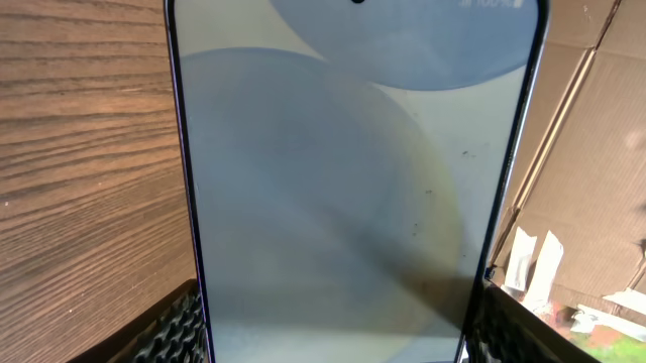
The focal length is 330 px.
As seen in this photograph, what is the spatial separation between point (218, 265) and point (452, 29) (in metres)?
0.074

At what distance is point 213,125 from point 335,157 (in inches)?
1.07

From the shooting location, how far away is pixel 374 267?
8.2cm

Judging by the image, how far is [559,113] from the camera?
72.8 centimetres

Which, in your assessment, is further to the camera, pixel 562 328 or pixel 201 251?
pixel 562 328

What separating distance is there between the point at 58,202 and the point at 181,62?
0.438ft

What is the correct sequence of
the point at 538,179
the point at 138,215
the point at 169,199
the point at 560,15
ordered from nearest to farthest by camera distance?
1. the point at 138,215
2. the point at 169,199
3. the point at 560,15
4. the point at 538,179

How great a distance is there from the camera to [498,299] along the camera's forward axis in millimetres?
75

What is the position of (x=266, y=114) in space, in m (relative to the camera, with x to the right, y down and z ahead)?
(-0.012, -0.014, 0.069)

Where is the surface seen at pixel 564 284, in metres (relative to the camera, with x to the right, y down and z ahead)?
(0.624, 0.267, 0.841)

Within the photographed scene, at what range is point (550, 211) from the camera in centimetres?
79.7

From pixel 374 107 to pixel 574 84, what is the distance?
0.852m

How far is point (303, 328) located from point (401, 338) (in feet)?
0.089

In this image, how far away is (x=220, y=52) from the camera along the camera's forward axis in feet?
0.216

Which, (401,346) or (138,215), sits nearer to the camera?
(401,346)

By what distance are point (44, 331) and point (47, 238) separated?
0.053 m

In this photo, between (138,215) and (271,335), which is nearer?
(271,335)

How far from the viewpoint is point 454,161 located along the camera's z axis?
0.234ft

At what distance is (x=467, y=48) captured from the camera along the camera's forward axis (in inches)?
2.49

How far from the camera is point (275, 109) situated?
0.227 feet

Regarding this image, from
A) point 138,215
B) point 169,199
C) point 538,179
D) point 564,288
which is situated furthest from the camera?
point 564,288

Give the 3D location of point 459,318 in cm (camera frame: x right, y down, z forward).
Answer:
(3.6, 3.6, 8.5)

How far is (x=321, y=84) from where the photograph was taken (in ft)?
0.222
